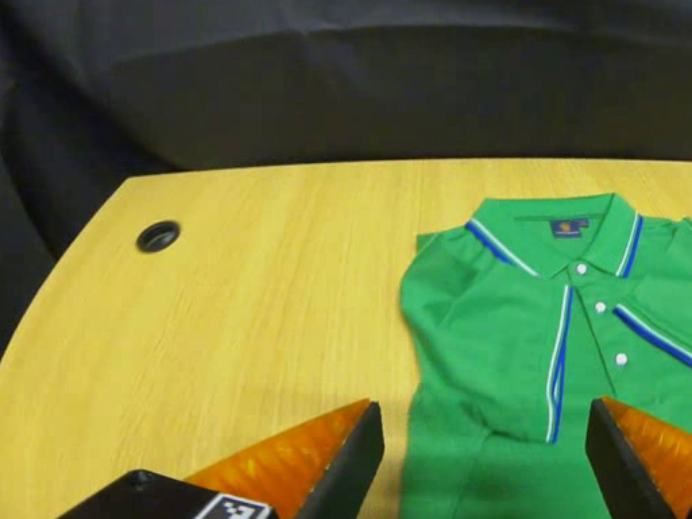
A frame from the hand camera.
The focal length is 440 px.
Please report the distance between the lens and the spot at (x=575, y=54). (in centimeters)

36.8

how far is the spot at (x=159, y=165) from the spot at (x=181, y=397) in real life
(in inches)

15.9

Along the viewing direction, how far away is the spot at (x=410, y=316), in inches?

11.5

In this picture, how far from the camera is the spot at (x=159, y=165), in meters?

0.562

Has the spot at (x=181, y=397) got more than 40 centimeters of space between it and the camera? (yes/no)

no

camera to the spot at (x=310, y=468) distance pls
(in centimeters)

10.8

